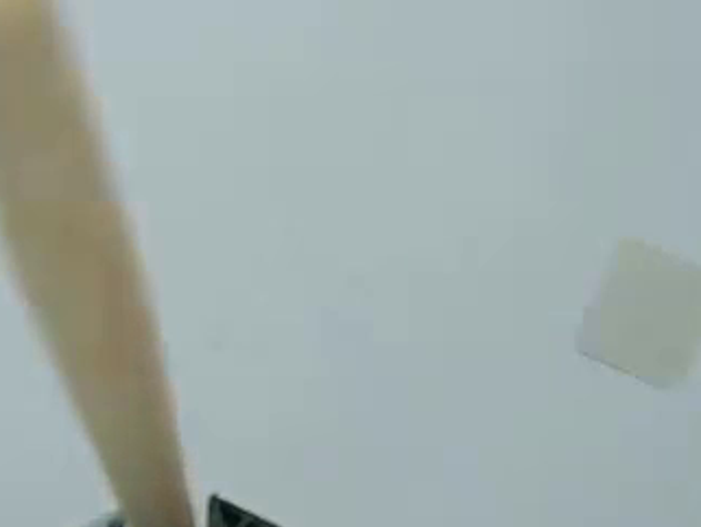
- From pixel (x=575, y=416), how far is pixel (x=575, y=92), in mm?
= 149
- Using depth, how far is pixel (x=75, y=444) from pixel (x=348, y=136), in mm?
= 186
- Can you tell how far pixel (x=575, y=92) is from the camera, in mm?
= 460
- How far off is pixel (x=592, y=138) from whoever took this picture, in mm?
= 463
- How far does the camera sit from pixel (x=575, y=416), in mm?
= 475
